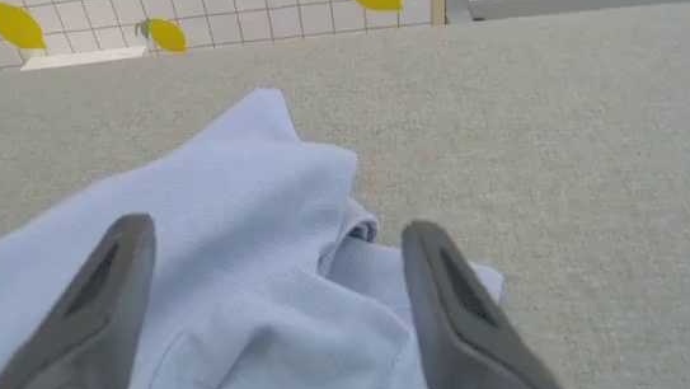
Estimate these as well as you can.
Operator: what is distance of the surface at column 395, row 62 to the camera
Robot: Maybe 15.9 in.
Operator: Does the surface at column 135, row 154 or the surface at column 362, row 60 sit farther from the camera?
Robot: I'd go with the surface at column 362, row 60.
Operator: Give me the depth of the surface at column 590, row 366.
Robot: 8.8 in, roughly.
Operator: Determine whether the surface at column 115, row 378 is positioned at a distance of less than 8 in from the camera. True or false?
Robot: true
